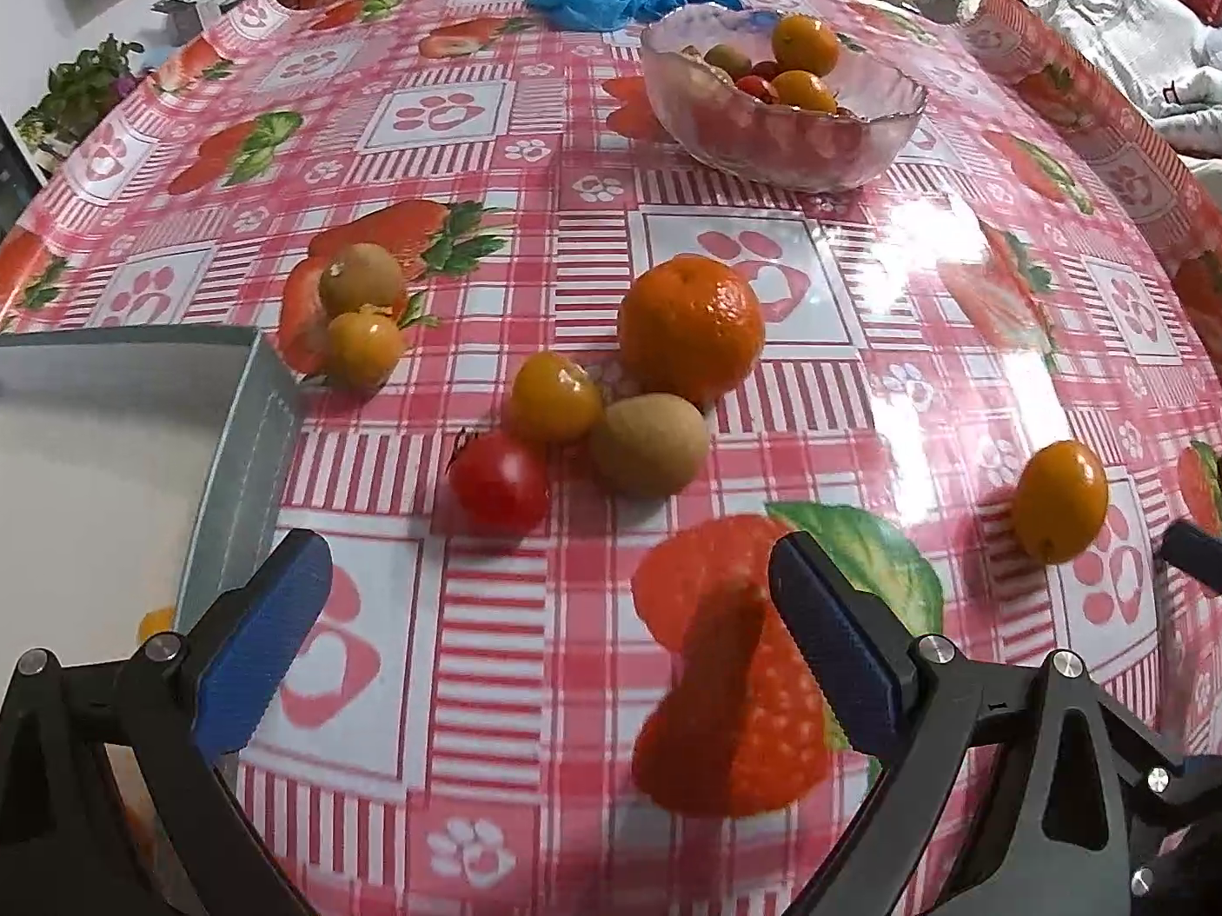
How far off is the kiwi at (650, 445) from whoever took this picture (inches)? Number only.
4.7
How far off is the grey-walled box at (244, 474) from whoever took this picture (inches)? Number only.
4.6
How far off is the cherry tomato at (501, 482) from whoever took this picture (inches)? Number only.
4.7
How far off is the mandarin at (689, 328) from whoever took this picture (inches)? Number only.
5.0
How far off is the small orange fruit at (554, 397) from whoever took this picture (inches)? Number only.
5.1
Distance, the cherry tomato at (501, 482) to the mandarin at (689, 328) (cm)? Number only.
5.8
